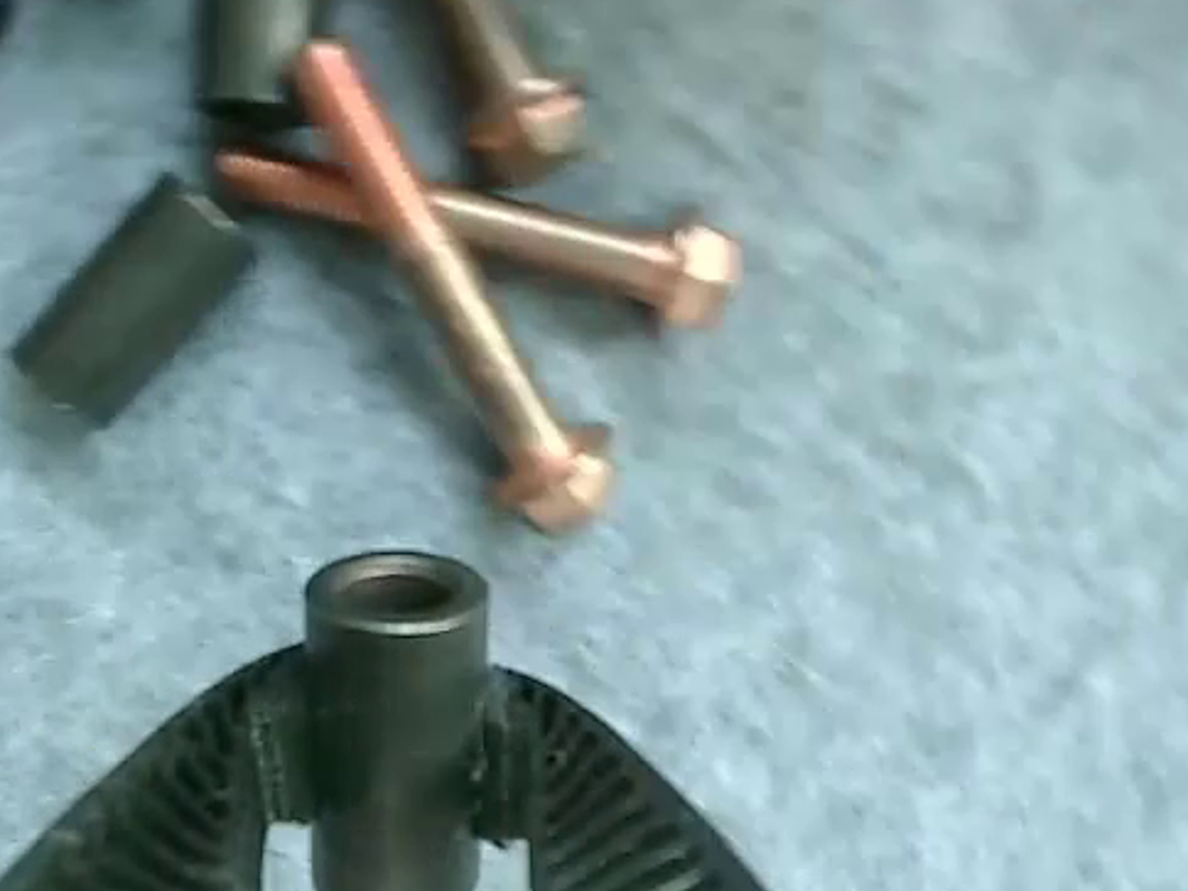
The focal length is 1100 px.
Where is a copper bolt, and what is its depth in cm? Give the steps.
Position in the image: (563, 474)
Edge pixels: (297, 86), (589, 517)
Size in the image = √((589 − 297)² + (517 − 86)²) = 521 px
True size ≈ 7.1 cm
Distance from the camera = focal length × true size / size in the image = 1100 × 7.1 / 521 = 15.0 cm
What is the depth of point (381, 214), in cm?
15.0
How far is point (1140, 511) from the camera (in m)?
0.175
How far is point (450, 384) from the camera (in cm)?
16.7
